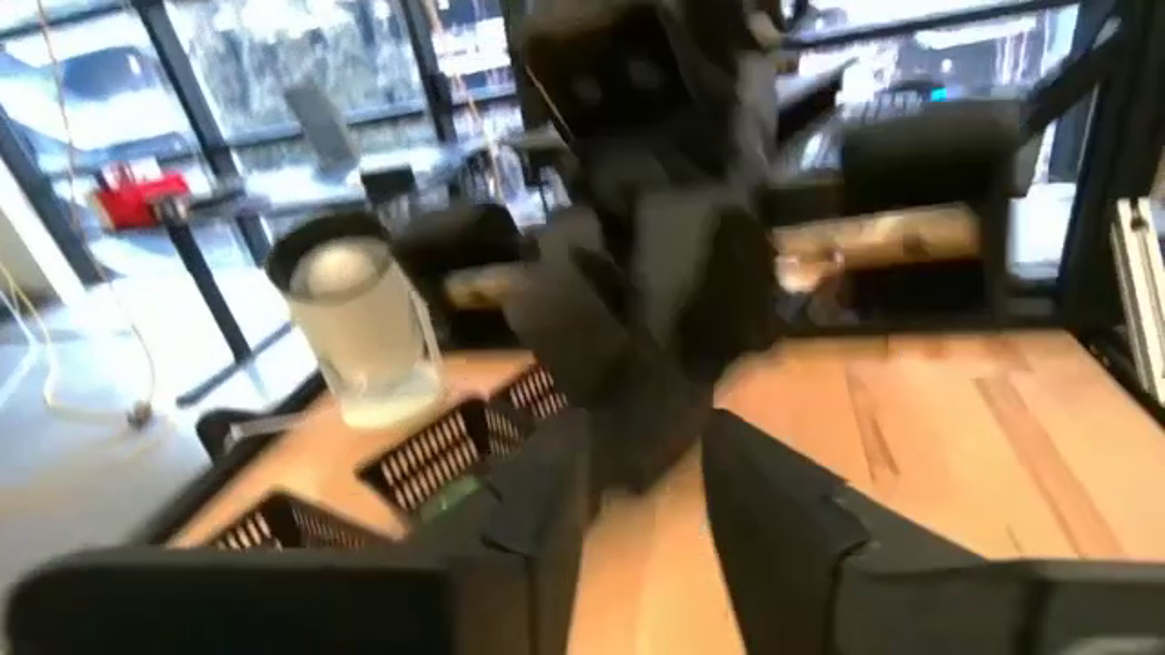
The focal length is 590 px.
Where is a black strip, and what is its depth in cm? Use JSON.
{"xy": [867, 33], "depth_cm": 287.8}
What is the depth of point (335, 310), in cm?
48.5
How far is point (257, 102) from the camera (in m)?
3.39
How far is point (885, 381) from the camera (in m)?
0.49
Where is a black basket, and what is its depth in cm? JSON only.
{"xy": [476, 435], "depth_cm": 47.8}
